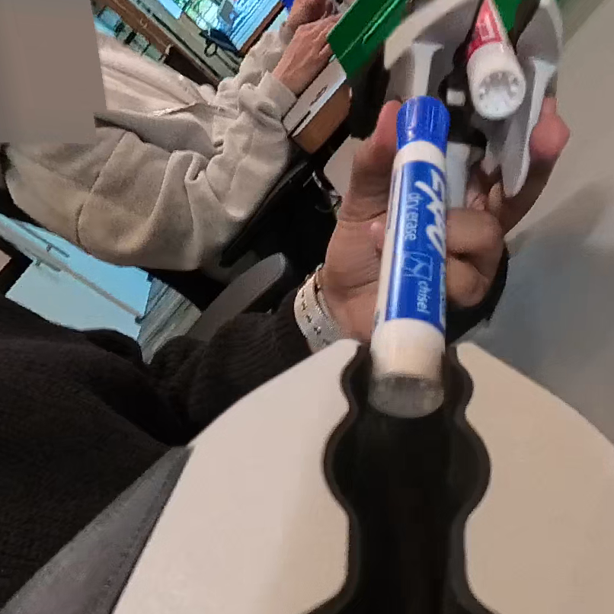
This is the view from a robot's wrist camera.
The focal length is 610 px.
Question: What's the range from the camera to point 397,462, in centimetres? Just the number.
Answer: 32.4

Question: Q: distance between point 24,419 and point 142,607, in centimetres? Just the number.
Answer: 27.0

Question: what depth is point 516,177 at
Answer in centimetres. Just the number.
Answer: 24.1

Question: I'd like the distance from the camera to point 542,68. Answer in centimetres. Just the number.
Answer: 22.9

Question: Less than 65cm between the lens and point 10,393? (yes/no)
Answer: yes

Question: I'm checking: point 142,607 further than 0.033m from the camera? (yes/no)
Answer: yes

